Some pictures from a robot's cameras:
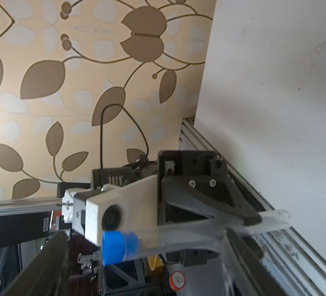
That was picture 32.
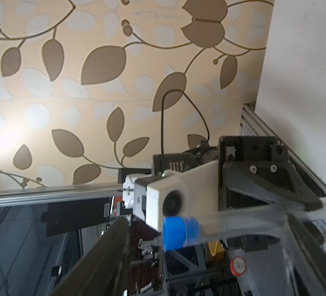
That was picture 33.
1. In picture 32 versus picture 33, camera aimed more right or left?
Right
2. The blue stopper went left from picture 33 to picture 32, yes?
Yes
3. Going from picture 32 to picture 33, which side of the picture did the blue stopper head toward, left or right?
Right
